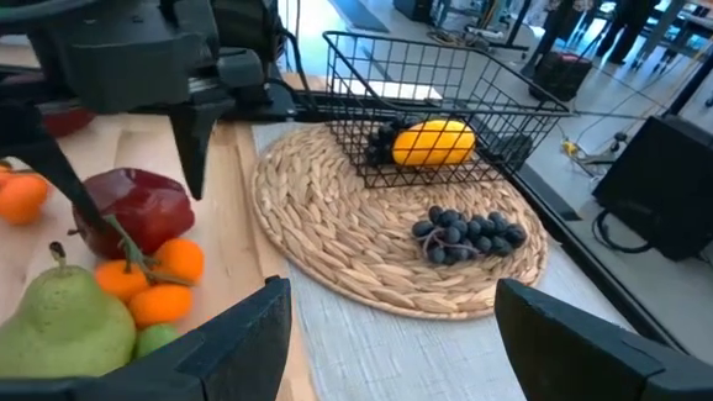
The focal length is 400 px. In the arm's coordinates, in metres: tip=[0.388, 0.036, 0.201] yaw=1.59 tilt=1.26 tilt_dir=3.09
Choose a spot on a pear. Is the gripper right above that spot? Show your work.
Pear: pixel (64, 337)
Where the gripper would land: below the image
Gap right in the image ≈ -0.151 m
Gap up in the image ≈ 0.060 m
Image right, in the arm's axes = (cos(yaw), sin(yaw)) = (cos(1.59), sin(1.59)) = (-0.019, 1.000)
Image up, in the arm's axes = (-sin(yaw), cos(yaw)) = (-1.000, -0.019)
Move = gap right × image right + gap up × image up = -0.151 × (-0.019, 1.000) + 0.060 × (-1.000, -0.019) = (-0.057, -0.152) m
Goal = tip + move = (0.388, 0.036) + (-0.057, -0.152) = (0.331, -0.116) m
Distance to move = √((-0.057)² + (-0.152)²) = 0.162 m
Lined up (within 0.02 m)? 0.162 ≥ 0.02, so no
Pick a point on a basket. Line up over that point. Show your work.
Basket: pixel (429, 124)
Where the gripper would land: below the image
Gap right in the image ≈ 0.100 m
Gap up in the image ≈ 0.395 m
Image right, in the arm's axes = (cos(yaw), sin(yaw)) = (cos(1.59), sin(1.59)) = (-0.019, 1.000)
Image up, in the arm's axes = (-sin(yaw), cos(yaw)) = (-1.000, -0.019)
Move = gap right × image right + gap up × image up = 0.100 × (-0.019, 1.000) + 0.395 × (-1.000, -0.019) = (-0.397, 0.092) m
Goal = tip + move = (0.388, 0.036) + (-0.397, 0.092) = (-0.009, 0.128) m
Distance to move = √((-0.397)² + 0.092²) = 0.408 m
Lined up before the move (within 0.02 m)? 0.408 ≥ 0.02, so no
